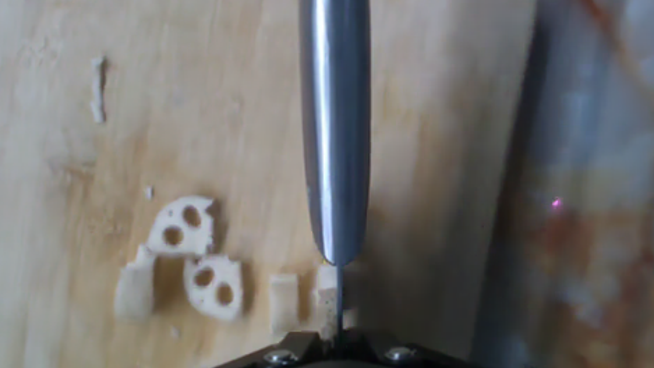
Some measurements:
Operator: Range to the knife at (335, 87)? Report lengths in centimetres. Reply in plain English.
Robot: From the viewpoint of this photo, the knife at (335, 87) is 14.5 cm away.
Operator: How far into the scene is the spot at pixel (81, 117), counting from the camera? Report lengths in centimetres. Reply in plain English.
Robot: The camera depth at the spot at pixel (81, 117) is 27.9 cm.
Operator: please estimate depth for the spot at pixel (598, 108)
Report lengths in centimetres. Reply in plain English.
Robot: From where the picture was taken, the spot at pixel (598, 108) is about 28.6 cm away.
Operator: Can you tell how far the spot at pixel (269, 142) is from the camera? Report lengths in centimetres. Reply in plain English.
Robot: In this image, the depth of the spot at pixel (269, 142) is roughly 27.6 cm.
